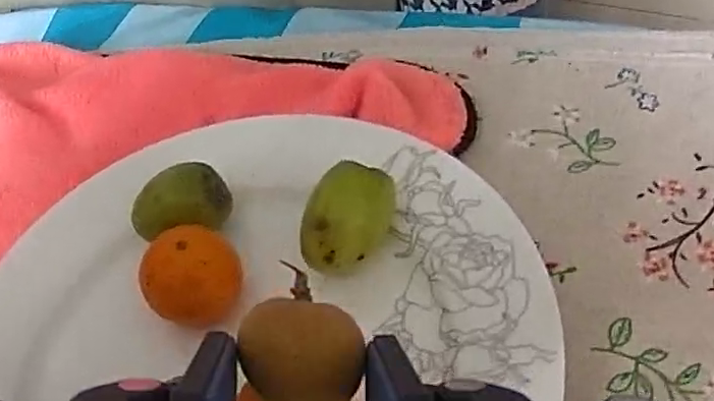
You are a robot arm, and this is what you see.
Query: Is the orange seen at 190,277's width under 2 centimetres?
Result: no
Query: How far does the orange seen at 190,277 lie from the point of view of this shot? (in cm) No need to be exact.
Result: 23
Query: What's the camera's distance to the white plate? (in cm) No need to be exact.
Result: 26
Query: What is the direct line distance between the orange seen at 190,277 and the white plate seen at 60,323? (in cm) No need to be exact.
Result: 6
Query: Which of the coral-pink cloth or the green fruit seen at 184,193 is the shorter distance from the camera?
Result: green fruit
